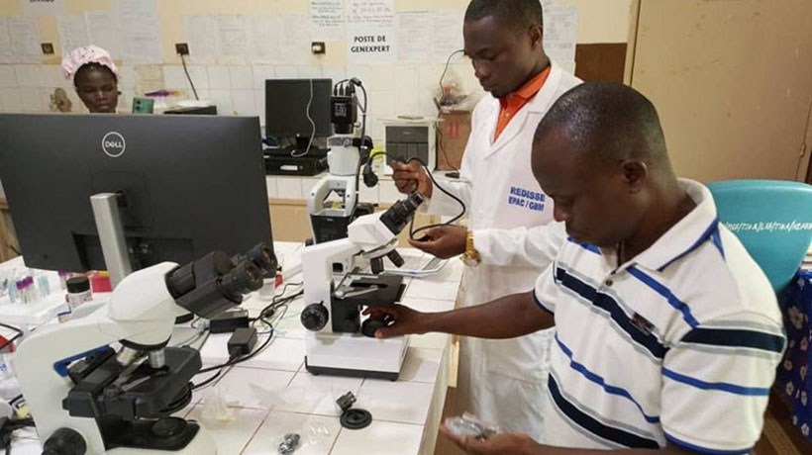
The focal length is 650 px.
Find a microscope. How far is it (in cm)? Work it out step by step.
Location: (355, 296)
Endpoints: (337, 375), (376, 213)
Size in the image = sqrt((376 - 337)^2 + (375 - 213)^2) = 167 px
Physical size ≈ 35.8 cm
Depth = focal length * physical size / size in the image = 650 * 35.8 / 167 = 139.3 cm
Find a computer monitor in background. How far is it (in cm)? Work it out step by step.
Location: (298, 112)
Endpoints: (293, 79), (304, 151)
Size in the image = sqrt((304 - 293)^2 + (151 - 79)^2) = 73 px
Physical size ≈ 36.1 cm
Depth = focal length * physical size / size in the image = 650 * 36.1 / 73 = 321.4 cm
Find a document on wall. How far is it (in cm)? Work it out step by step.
Location: (560, 34)
Endpoints: (559, 62), (561, 8)
Size in the image = sqrt((561 - 559)^2 + (62 - 8)^2) = 54 px
Physical size ≈ 25.4 cm
Depth = focal length * physical size / size in the image = 650 * 25.4 / 54 = 305.7 cm
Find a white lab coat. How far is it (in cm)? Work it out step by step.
Location: (502, 206)
Endpoints: (496, 99), (502, 428)
Size in the image = sqrt((502 - 496)^2 + (428 - 99)^2) = 329 px
Physical size ≈ 85.3 cm
Depth = focal length * physical size / size in the image = 650 * 85.3 / 329 = 168.5 cm
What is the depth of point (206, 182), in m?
1.40
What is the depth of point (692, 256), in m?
1.02
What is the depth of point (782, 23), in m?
2.06
